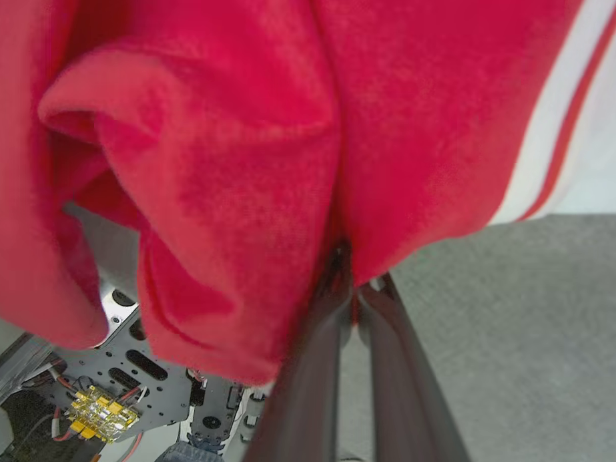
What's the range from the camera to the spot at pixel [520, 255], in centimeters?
Estimated at 10.9 centimeters.
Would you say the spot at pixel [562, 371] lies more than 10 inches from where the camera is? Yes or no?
no
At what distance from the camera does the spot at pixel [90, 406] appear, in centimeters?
That's 46.3 centimeters.
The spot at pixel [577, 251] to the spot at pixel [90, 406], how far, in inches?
22.8 inches or so.
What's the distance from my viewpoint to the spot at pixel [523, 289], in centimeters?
Looks like 11.5 centimeters.
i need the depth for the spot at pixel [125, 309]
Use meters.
Around 0.379 meters.
